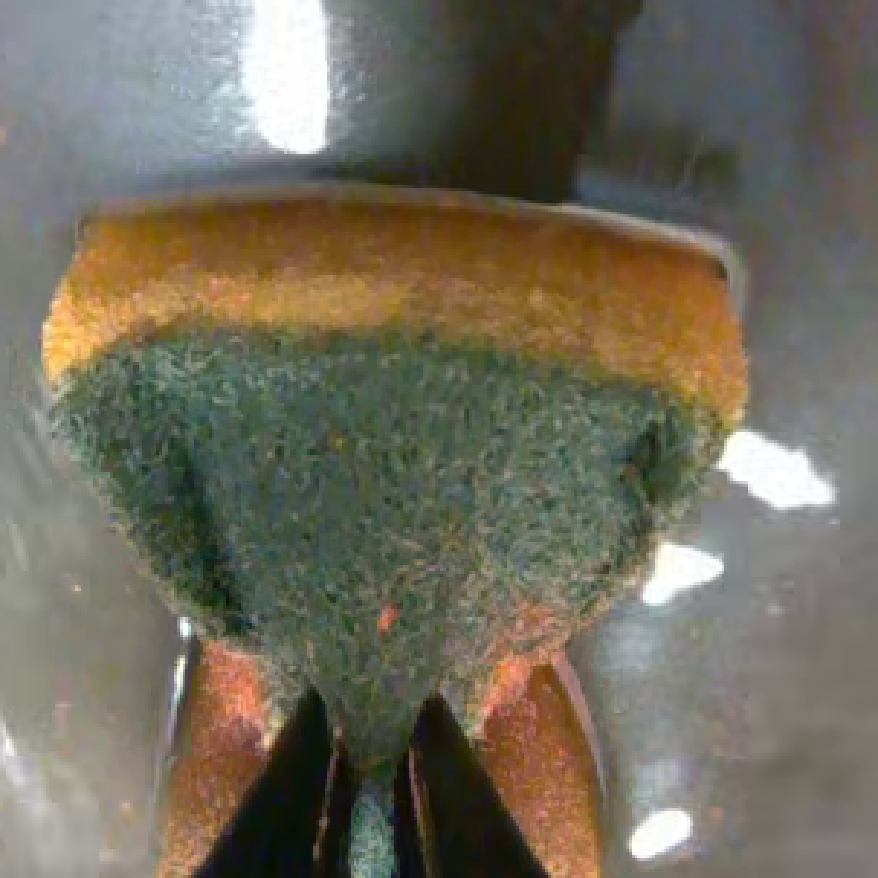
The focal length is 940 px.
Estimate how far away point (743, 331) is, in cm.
9.1
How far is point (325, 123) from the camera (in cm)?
8.8
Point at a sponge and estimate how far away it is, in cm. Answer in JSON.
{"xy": [398, 386], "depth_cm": 8.7}
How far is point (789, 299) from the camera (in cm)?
8.9
